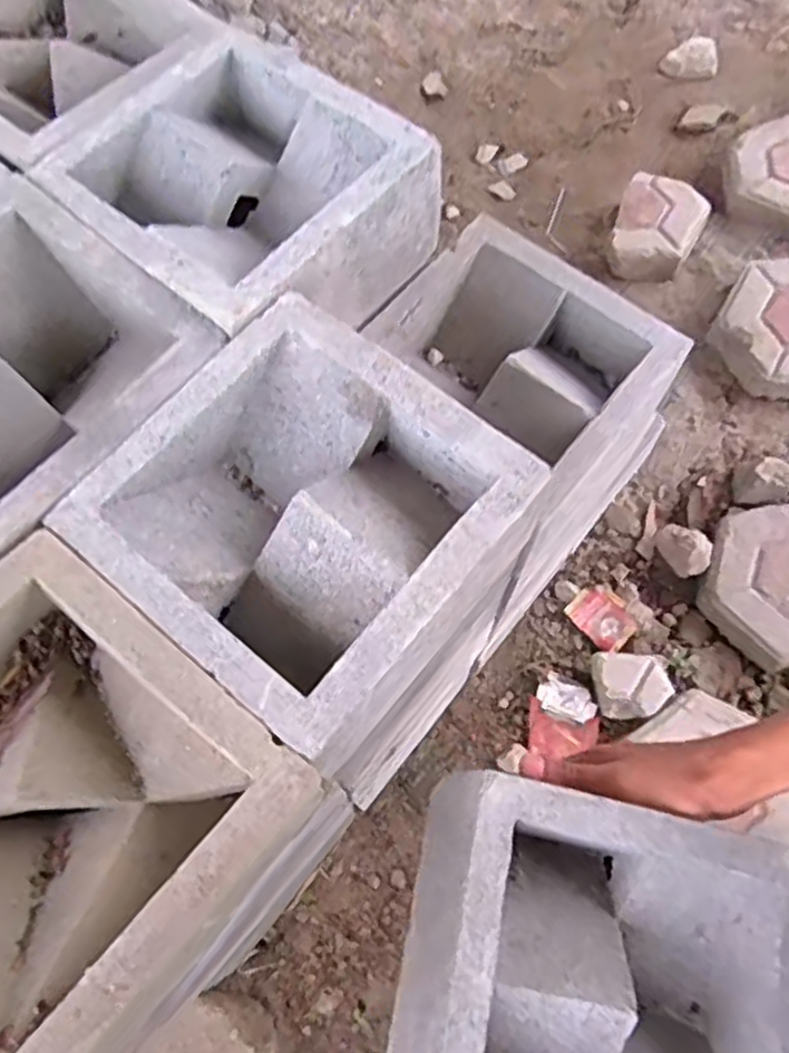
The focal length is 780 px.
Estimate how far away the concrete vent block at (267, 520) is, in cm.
44.8
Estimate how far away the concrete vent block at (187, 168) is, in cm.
54.9
